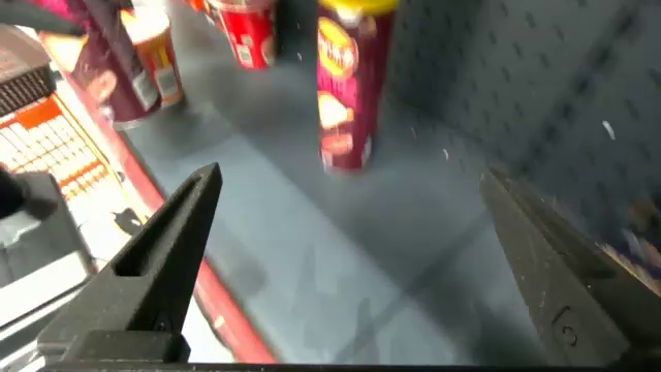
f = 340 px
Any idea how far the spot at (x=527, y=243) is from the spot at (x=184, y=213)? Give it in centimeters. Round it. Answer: That's roughly 10 centimeters.
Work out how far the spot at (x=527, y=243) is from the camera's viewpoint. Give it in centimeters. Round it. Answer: It's about 9 centimeters away.
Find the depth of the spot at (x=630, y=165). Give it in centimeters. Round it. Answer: Approximately 27 centimeters.
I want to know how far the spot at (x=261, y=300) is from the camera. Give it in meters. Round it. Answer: The depth is 0.33 meters.
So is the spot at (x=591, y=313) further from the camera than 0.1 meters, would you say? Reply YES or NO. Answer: NO
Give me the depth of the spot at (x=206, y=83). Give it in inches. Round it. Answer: Its depth is about 21 inches.
